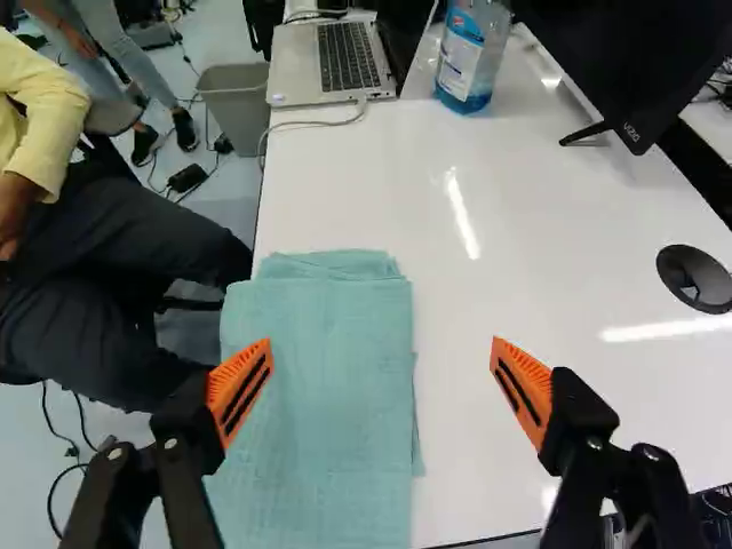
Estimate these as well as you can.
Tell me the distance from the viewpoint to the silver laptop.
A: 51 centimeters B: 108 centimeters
A
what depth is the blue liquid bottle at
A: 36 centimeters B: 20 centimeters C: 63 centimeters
A
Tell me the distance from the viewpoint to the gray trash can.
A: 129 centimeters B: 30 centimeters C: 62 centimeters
A
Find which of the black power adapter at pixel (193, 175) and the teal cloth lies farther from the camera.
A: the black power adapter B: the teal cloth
A
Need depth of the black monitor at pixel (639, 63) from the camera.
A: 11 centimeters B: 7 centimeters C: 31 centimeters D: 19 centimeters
C
